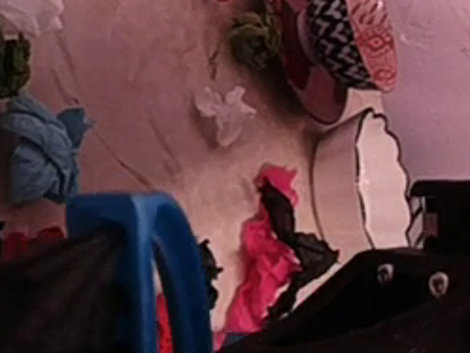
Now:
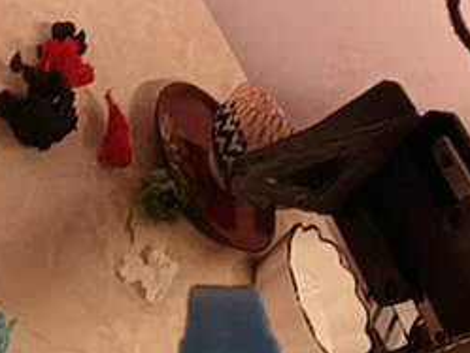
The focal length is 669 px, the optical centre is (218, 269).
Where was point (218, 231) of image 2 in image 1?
[294, 91]
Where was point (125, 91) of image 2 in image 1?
out of view
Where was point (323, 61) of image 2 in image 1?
out of view
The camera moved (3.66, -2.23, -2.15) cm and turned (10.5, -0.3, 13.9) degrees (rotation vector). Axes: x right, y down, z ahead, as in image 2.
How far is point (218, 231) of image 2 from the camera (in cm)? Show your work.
In image 1: (294, 91)
Lens distortion: too large to triangulate
Depth by eye ≈ 51.2 cm
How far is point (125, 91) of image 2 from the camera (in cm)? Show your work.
In image 1: out of view, so can't triangulate
Depth by eye ≈ 51.5 cm
